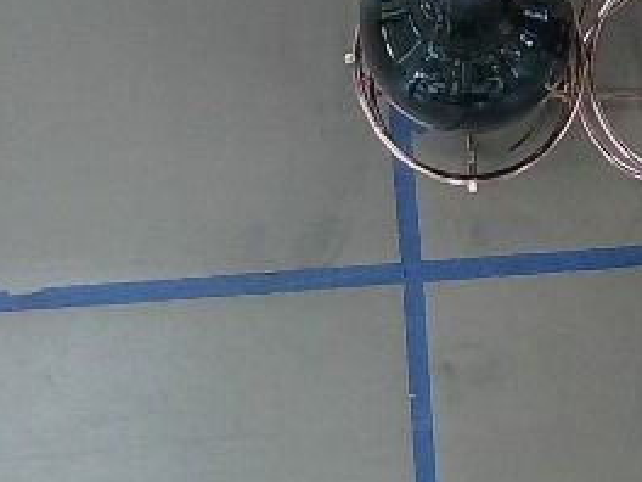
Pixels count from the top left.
A string stretched from the spot at pixel column 492, row 310 to the spot at pixel column 169, row 368 would measure 15.6 cm.
In camera coordinates, the spot at pixel column 278, row 27 has a depth of 53.9 cm.
The distance from the camera to the spot at pixel column 492, row 310 is 52.8 cm.
Between the spot at pixel column 132, row 344 and the spot at pixel column 266, row 152, the distance is 11.1 cm.
The spot at pixel column 176, row 191 is at a depth of 54.9 cm.
Along the camera's viewing axis, the spot at pixel column 266, row 152 is 54.2 cm out.
The depth of the spot at pixel column 169, row 368 is 55.3 cm.
